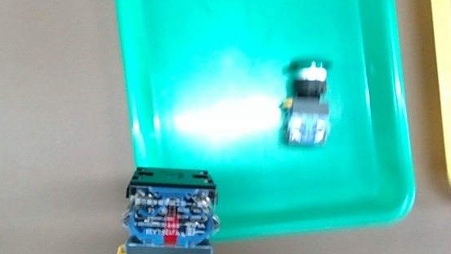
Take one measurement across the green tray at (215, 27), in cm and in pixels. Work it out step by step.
Real span ≈ 24.9 cm
Edges: (128, 102), (400, 73)
Apparent span = √((400 − 128)² + (102 − 73)²) = 274 px
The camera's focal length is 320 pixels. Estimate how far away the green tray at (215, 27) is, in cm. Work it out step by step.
Distance from the camera = focal length × real span / apparent span = 320 × 24.9 / 274 = 29.1 cm
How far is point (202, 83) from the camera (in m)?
0.32
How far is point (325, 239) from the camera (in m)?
0.31
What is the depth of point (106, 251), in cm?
33.2
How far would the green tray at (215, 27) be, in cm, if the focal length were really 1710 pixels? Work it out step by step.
Distance from the camera = focal length × real span / apparent span = 1710 × 24.9 / 274 = 155.4 cm
